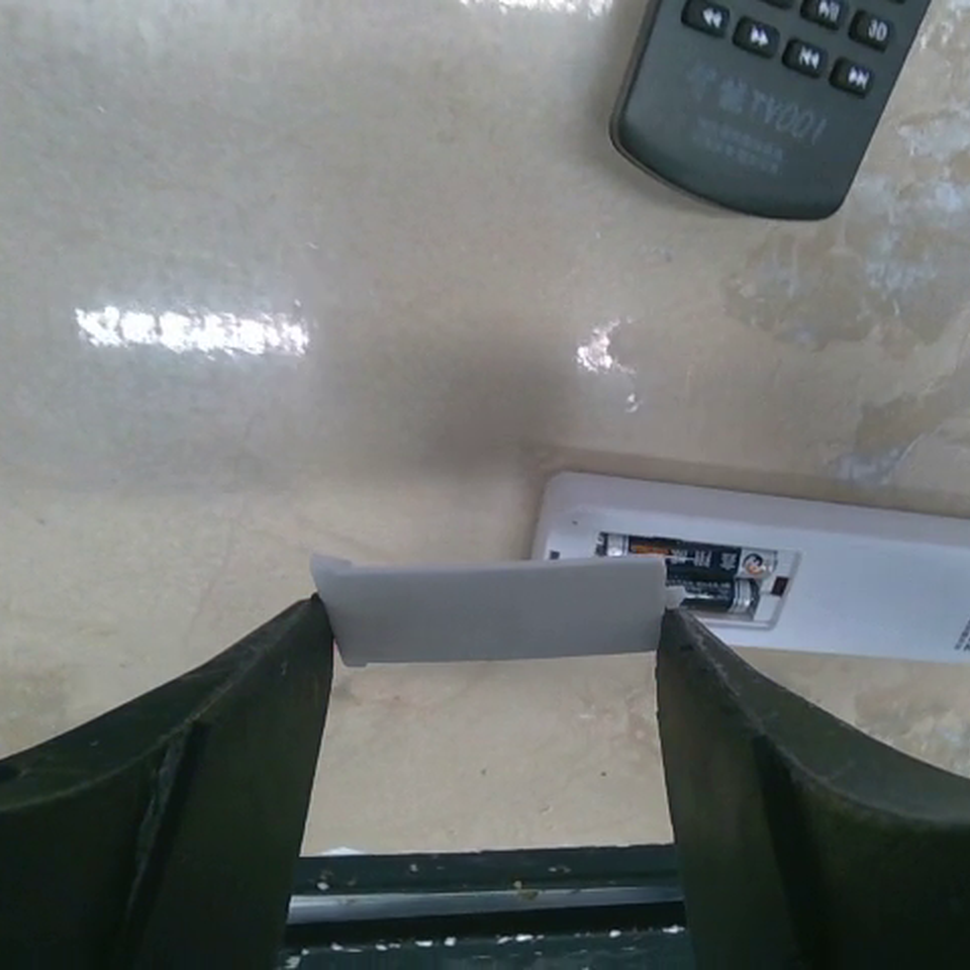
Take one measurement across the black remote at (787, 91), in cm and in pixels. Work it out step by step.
Actual span ≈ 4.7 cm
Edges: (636, 43), (877, 120)
Span in the image = √((877 − 636)² + (120 − 43)²) = 253 px
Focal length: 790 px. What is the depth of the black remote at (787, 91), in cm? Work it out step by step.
Depth = focal length × actual span / span in the image = 790 × 4.7 / 253 = 14.7 cm
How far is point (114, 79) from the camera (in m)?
0.148
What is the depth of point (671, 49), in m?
0.134
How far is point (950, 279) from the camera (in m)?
0.183
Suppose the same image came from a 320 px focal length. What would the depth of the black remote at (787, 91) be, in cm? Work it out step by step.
Depth = focal length × actual span / span in the image = 320 × 4.7 / 253 = 5.9 cm
